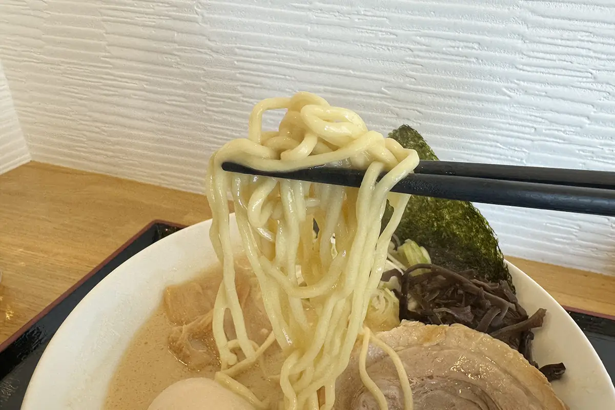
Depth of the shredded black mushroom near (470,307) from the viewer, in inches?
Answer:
approx. 8.8 in
